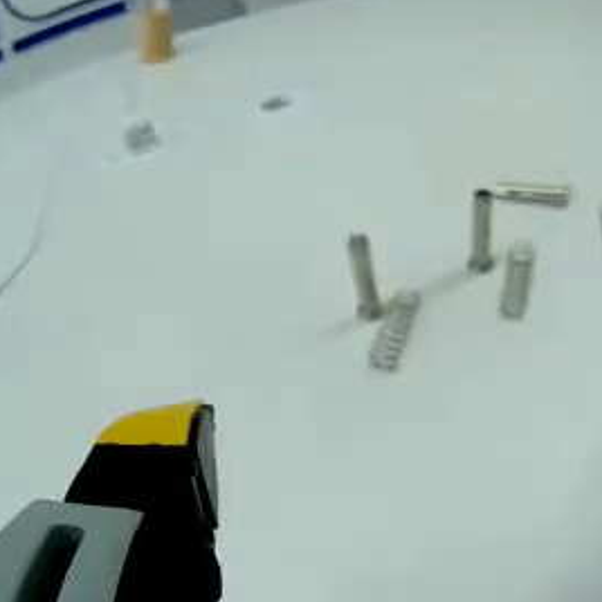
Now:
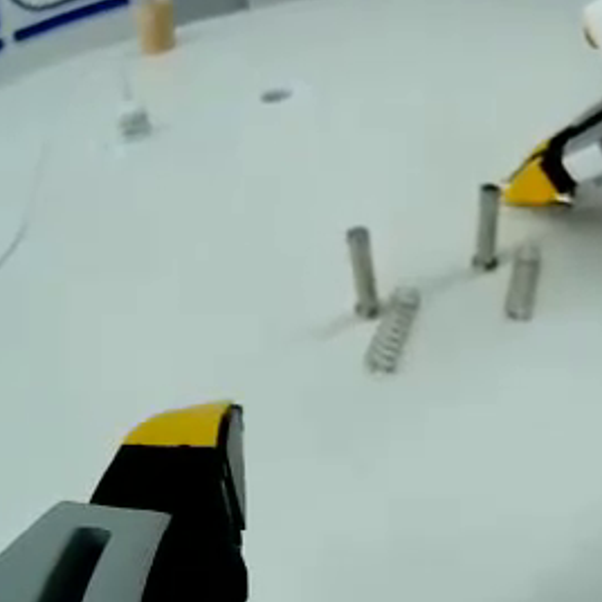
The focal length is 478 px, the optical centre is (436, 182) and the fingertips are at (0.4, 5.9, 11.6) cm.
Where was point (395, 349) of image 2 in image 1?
[397, 349]
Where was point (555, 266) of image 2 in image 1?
[549, 265]
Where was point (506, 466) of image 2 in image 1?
[504, 457]
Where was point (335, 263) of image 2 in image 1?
[337, 269]
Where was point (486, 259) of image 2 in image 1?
[481, 261]
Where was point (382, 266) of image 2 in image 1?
[382, 270]
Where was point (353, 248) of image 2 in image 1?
[354, 253]
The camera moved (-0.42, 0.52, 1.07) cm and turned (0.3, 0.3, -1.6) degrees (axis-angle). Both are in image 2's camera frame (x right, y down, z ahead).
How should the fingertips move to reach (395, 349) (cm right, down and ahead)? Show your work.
Match in image 1: (397, 349)
Lens distortion: small
Corrected for the turn = (397, 349) rotated by (-0.3, -0.3, 1.6) degrees = (390, 351)
Disparity in x = 390 - 395 = -5 px, too small to triangulate
Estimated depth ~ 24.4 cm
Right of the camera ~ -2.2 cm
Down from the camera ~ 8.9 cm
From the fingertips = (right, down, depth) - fingertips = (-2.2, 8.9, 24.4) - (0.4, 5.9, 11.6) = (-2.6, 3.0, 12.8) cm
Between the fingers? no
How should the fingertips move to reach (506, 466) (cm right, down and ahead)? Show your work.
Match in image 1: (504, 457)
Lens distortion: too large to triangulate
Estimated depth ~ 18.7 cm
Right of the camera ~ 3.2 cm
Down from the camera ~ 12.8 cm
From the fingertips = (right, down, depth) - fingertips = (3.2, 12.8, 18.7) - (0.4, 5.9, 11.6) = (2.8, 6.9, 7.1) cm
Between the fingers? no
